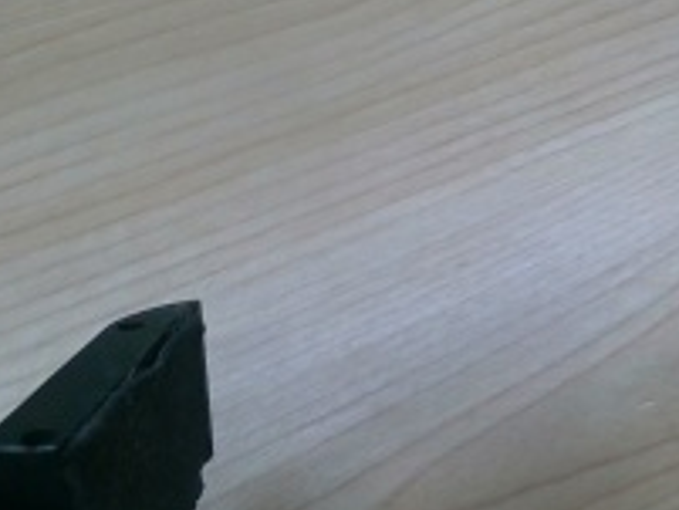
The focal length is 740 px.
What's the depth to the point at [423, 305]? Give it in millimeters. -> 136 millimeters
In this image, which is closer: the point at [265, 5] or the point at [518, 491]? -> the point at [518, 491]
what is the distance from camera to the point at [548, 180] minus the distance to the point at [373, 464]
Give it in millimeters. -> 28 millimeters
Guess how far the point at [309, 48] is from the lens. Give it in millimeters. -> 171 millimeters
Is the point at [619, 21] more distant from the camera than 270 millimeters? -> no
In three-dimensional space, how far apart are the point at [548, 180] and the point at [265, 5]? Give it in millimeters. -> 80 millimeters
